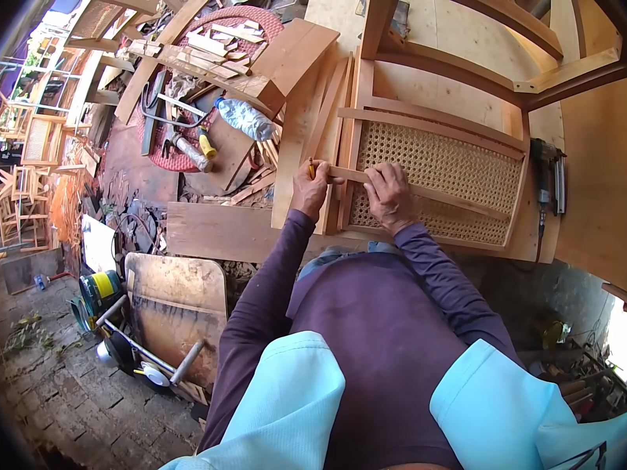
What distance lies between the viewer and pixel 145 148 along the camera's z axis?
602 mm

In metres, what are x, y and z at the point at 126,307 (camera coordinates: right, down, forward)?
(-1.451, 0.560, 1.385)

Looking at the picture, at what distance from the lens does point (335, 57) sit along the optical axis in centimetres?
49.7

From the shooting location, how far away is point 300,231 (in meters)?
0.43

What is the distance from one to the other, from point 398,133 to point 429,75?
250 millimetres

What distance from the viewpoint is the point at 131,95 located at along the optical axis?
61.1 cm

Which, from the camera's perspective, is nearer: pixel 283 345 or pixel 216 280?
pixel 283 345

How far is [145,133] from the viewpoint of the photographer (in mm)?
601

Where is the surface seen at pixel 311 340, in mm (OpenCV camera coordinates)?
(-2, 81, 173)

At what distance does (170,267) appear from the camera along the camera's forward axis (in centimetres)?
124.3

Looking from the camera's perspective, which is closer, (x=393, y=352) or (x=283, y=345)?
(x=283, y=345)

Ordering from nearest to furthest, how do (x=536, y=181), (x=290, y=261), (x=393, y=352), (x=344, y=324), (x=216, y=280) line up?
(x=393, y=352) < (x=344, y=324) < (x=290, y=261) < (x=536, y=181) < (x=216, y=280)

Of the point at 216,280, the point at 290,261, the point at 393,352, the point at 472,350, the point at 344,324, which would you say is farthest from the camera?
the point at 216,280

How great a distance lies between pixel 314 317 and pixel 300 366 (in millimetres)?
203

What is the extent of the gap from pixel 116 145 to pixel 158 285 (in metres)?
1.20

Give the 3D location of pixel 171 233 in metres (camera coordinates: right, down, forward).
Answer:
(-0.810, -0.010, 1.207)

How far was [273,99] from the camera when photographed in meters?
0.47

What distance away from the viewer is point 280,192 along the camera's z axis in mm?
582

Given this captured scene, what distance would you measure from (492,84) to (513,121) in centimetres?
13.8

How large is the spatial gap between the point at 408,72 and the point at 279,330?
67.5cm

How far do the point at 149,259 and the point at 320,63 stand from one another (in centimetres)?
143.5

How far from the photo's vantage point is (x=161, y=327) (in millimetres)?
1286

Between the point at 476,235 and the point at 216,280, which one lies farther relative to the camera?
the point at 216,280
